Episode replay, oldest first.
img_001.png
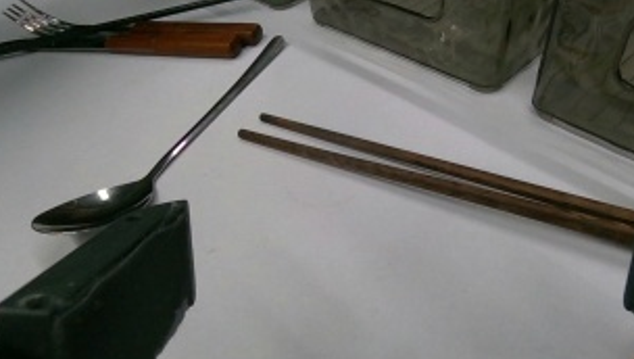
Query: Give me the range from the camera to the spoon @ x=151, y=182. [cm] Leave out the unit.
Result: 22.2
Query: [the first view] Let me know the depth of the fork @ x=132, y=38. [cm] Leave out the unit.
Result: 32.1
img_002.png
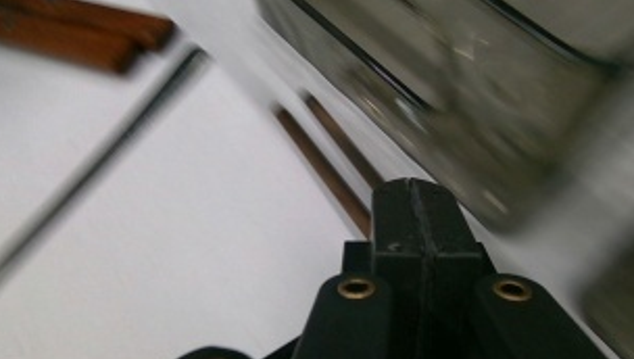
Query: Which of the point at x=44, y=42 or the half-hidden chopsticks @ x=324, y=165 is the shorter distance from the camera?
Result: half-hidden chopsticks @ x=324, y=165
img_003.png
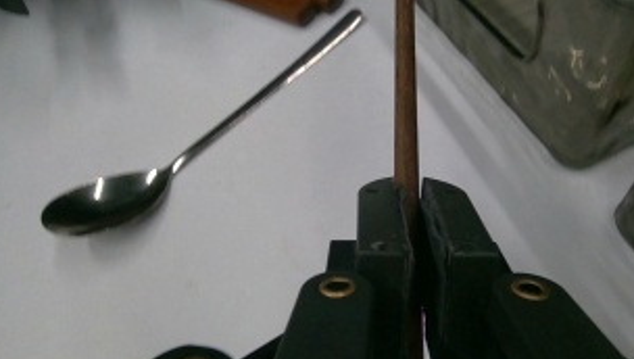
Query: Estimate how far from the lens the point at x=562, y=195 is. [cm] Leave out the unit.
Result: 16.6
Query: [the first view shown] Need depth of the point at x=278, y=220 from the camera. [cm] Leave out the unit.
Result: 19.4
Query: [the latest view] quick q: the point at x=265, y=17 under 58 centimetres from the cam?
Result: yes
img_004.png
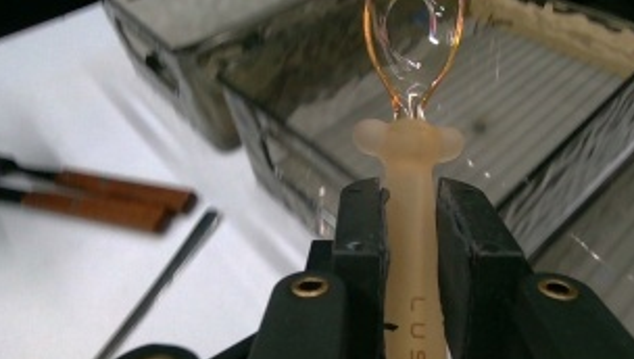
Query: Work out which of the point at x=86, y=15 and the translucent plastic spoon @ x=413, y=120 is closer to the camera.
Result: translucent plastic spoon @ x=413, y=120
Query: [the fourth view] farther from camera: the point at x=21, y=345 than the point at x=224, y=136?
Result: no
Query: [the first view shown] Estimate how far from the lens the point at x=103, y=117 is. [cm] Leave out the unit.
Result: 27.5
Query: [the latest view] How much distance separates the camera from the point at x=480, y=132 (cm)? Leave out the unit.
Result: 28.3
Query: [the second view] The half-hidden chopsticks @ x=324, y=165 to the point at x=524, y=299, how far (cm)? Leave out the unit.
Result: 10.4
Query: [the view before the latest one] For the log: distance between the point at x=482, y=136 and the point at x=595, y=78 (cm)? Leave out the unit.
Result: 5.7
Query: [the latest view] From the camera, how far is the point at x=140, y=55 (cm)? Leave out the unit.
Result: 33.4
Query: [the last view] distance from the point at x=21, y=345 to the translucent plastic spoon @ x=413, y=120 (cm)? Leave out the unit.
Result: 23.5
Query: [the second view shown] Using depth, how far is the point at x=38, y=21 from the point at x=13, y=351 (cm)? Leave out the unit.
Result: 14.0
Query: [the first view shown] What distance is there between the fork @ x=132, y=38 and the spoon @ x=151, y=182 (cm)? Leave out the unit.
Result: 14.6
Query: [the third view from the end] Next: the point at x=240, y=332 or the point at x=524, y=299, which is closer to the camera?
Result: point at x=524, y=299
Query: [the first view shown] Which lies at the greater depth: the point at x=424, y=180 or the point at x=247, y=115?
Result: point at x=247, y=115
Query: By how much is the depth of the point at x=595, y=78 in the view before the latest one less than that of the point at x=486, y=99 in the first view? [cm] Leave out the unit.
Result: 9.1
